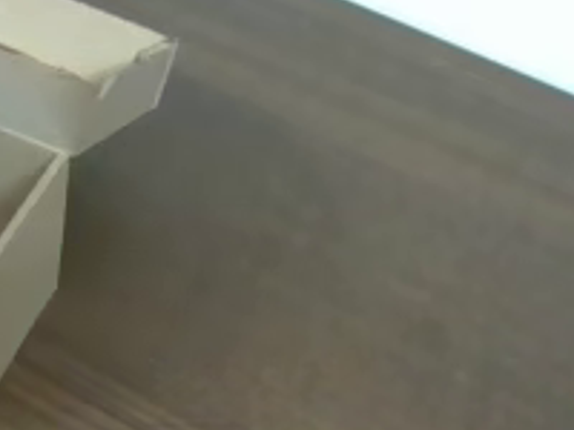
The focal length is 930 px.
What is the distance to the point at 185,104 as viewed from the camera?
0.607 metres

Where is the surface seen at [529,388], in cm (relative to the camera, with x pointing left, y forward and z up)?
(-12.8, 51.9, -9.4)

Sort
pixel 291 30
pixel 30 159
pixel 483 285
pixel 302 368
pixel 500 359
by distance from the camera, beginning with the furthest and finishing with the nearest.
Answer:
1. pixel 291 30
2. pixel 483 285
3. pixel 500 359
4. pixel 302 368
5. pixel 30 159

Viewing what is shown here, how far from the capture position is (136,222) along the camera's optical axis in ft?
1.741

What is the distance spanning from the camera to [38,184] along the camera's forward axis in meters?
0.399

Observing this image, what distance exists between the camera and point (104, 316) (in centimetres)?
48.1

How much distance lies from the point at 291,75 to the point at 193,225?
15.9cm

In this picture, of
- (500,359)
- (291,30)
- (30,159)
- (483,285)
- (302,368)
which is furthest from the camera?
(291,30)

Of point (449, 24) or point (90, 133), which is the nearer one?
point (90, 133)

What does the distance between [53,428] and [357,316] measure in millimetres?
182

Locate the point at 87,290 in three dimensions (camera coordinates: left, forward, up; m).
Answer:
(0.107, 0.489, -0.040)

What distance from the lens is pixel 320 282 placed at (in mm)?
533

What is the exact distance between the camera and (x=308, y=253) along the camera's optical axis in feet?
1.789

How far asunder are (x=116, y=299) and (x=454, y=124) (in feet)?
0.915

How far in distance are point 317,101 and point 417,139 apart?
7.0cm

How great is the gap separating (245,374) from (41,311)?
11.1cm

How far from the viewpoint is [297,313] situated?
513 mm

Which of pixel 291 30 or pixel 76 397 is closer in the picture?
pixel 76 397

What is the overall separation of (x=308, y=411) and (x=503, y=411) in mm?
107

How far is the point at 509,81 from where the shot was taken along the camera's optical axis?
70.1cm

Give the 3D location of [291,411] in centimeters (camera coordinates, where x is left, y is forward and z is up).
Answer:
(-0.2, 47.0, -10.0)

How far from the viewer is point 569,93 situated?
71.0cm

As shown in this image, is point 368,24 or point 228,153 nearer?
point 228,153
